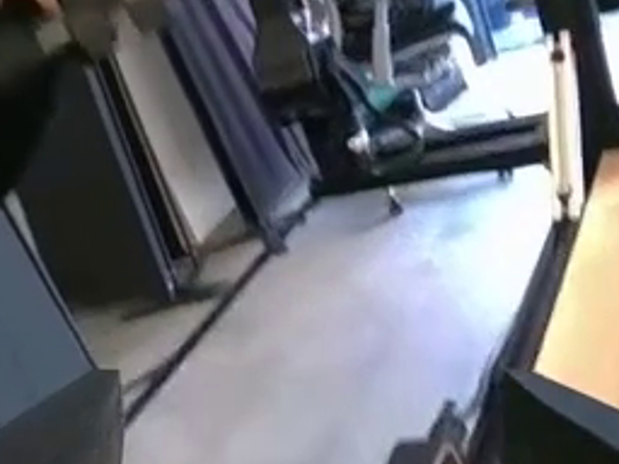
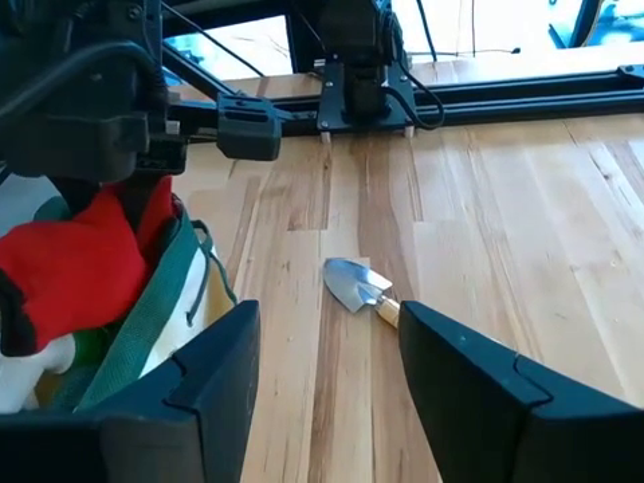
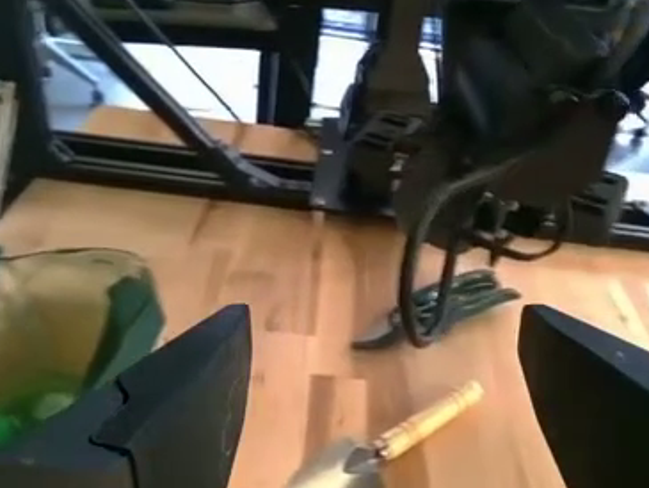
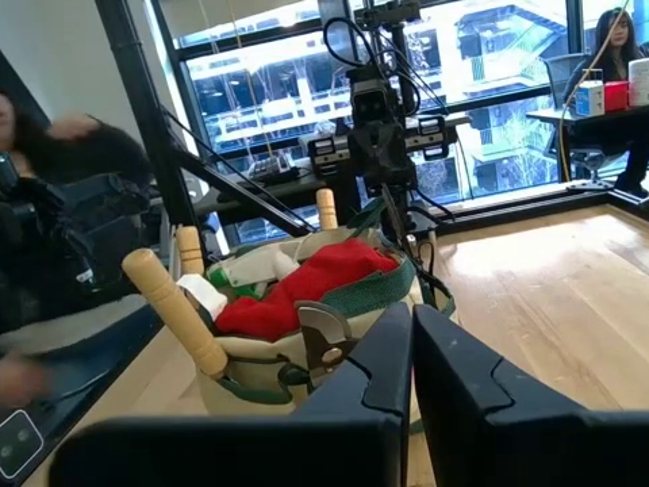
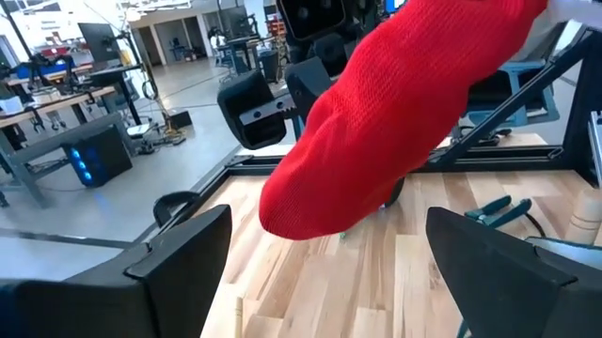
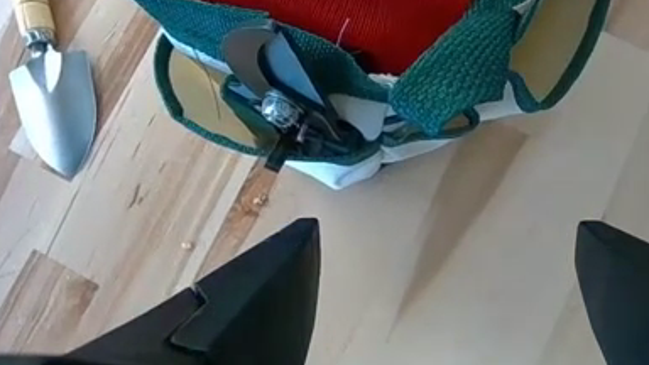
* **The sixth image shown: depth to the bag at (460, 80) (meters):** 0.13
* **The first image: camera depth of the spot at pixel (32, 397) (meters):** 2.17
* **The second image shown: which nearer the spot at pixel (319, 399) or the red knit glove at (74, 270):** red knit glove at (74, 270)
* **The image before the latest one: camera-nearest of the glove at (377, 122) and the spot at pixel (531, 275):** spot at pixel (531, 275)
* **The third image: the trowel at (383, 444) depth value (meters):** 0.40
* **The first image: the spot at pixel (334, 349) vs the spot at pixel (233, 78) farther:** spot at pixel (233, 78)
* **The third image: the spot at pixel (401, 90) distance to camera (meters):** 0.54
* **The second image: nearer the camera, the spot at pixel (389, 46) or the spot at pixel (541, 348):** spot at pixel (541, 348)
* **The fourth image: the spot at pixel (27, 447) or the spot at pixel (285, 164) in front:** spot at pixel (27, 447)
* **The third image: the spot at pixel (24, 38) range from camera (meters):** 0.54
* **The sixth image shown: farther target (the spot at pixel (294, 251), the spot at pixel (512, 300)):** spot at pixel (512, 300)
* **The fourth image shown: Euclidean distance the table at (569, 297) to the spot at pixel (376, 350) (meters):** 0.46
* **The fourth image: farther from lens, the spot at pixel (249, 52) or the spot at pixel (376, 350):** spot at pixel (249, 52)
